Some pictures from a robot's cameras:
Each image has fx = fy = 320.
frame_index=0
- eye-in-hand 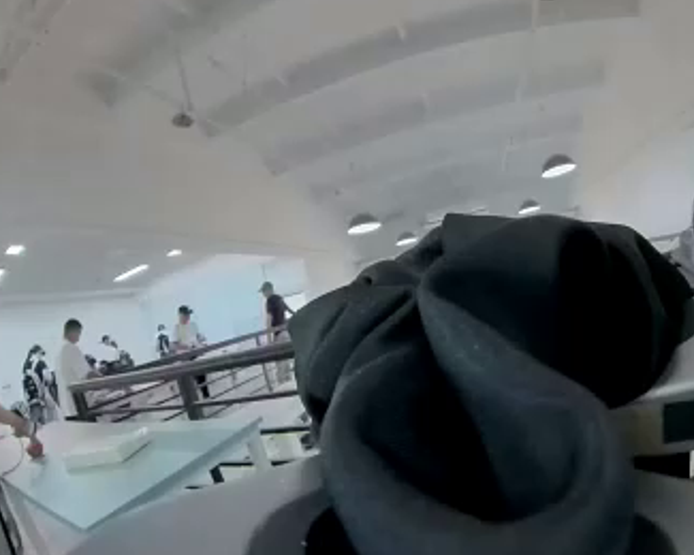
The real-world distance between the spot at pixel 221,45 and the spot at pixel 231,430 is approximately 3.2 m.
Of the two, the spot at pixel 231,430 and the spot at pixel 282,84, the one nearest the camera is the spot at pixel 231,430.
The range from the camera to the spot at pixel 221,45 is 2.7 m.
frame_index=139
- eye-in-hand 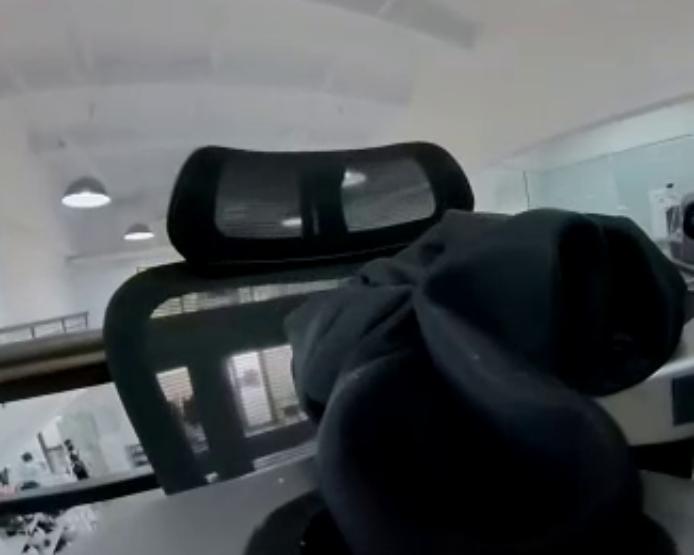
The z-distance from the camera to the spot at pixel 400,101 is 4.1 m.
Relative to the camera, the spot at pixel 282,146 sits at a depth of 4.9 m.
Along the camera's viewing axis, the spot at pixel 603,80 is 2.1 m out.
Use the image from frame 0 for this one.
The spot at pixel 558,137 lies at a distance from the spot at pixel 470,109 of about 1.8 m.
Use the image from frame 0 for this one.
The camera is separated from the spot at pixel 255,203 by 5.2 m.
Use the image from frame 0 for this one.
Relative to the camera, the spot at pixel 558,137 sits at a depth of 4.3 m.
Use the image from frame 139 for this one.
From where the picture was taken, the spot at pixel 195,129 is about 4.2 m away.
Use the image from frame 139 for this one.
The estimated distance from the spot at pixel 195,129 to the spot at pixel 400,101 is 2.8 m.
